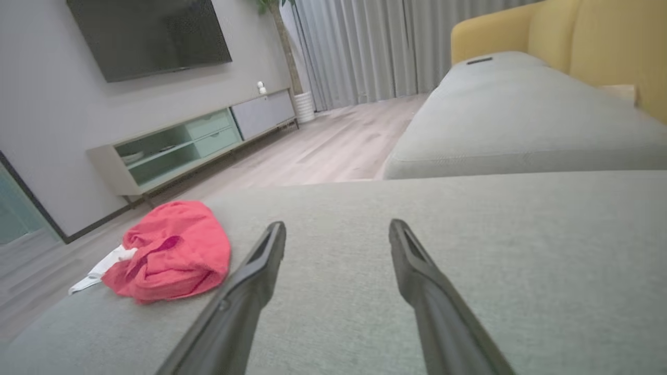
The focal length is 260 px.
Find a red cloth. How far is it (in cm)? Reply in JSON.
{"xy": [177, 267], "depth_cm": 29.5}
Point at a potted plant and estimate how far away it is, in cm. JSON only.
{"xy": [302, 105], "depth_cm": 335.2}
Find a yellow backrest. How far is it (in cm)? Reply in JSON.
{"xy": [607, 56], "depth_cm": 76.1}
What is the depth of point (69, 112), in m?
1.62
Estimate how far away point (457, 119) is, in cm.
66.5
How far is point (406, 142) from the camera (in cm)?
67.3
